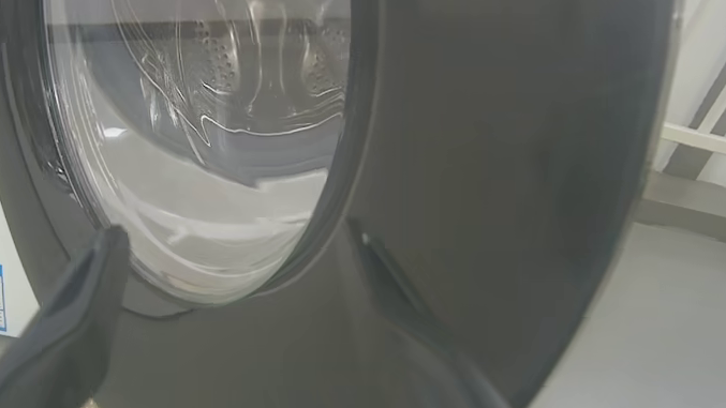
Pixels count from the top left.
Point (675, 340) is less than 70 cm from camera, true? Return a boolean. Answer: False
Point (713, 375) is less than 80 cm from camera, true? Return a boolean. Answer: False
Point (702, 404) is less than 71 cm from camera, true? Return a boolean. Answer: False
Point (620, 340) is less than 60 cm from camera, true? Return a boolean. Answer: False
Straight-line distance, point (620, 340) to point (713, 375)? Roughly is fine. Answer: 16 cm
